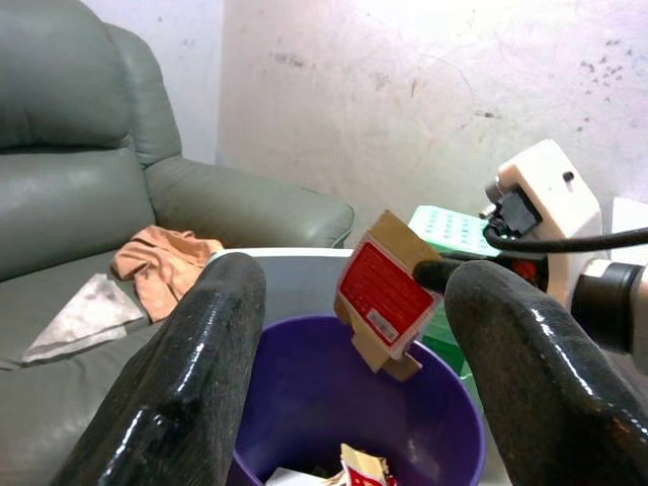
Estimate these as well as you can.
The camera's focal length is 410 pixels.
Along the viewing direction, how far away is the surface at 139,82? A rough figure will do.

109 centimeters.

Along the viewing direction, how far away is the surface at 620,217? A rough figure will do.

78 centimeters.

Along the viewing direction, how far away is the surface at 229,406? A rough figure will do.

7 centimeters.

